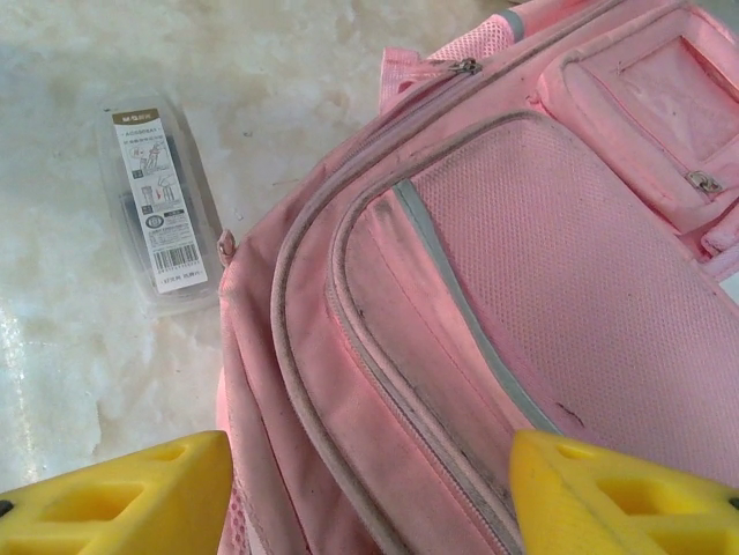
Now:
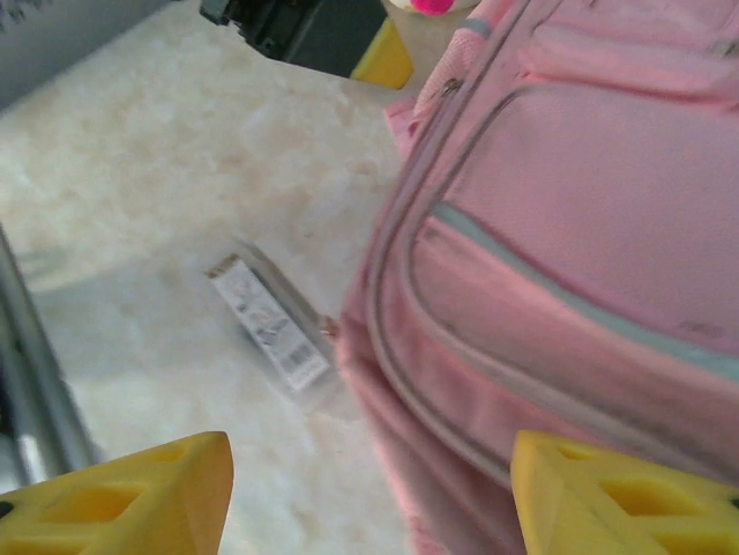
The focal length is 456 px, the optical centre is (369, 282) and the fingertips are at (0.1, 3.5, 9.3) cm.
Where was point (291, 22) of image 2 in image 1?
out of view
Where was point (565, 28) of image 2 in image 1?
[592, 80]
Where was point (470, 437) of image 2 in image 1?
[326, 427]
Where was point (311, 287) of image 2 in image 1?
[225, 190]
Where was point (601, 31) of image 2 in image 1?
[618, 103]
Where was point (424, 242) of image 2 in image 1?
[372, 212]
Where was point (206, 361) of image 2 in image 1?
[66, 209]
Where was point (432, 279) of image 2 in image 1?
[362, 253]
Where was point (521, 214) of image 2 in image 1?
[475, 234]
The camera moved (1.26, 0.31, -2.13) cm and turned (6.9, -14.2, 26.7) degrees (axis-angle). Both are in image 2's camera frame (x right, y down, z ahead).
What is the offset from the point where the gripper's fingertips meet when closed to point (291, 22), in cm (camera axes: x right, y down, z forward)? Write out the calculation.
Match in image 1: out of view, so can't triangulate
Depth by eye ≈ 22.6 cm
Right of the camera = (x - centre x) · depth / focal length = (291 - 369) · 22.6 / 456 = -3.9 cm
Down from the camera = (y - centre y) · depth / focal length = (22 - 282) · 22.6 / 456 = -12.9 cm
From the fingertips = (right, down, depth) - fingertips = (-3.9, -12.9, 22.6) - (0.1, 3.5, 9.3) = (-4.0, -16.4, 13.3) cm
Between the fingers? no
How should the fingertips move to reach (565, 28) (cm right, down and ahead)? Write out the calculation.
Match in image 1: (592, 80)
Lens distortion: small
Corrected for the turn = (592, 80) rotated by (-6.9, 14.2, -26.7) degrees = (610, 10)
Shift in x = 610 - 565 = 45 px
Pixels from centre = 610 - 369 = 241 px
Depth = (focal length · move right - pixels from centre · move ahead) / shift = (456 · 1.26 - 241 · (-2.13)) / 45 = (574.56 - (-513.33)) / 45 = 1087.89 / 45 = 24.2 cm
Right of the camera ≈ 10.5 cm
Down from the camera ≈ -13.7 cm
From the fingertips = (right, down, depth) - fingertips = (10.5, -13.7, 24.2) - (0.1, 3.5, 9.3) = (10.4, -17.2, 14.9) cm
Between the fingers? no
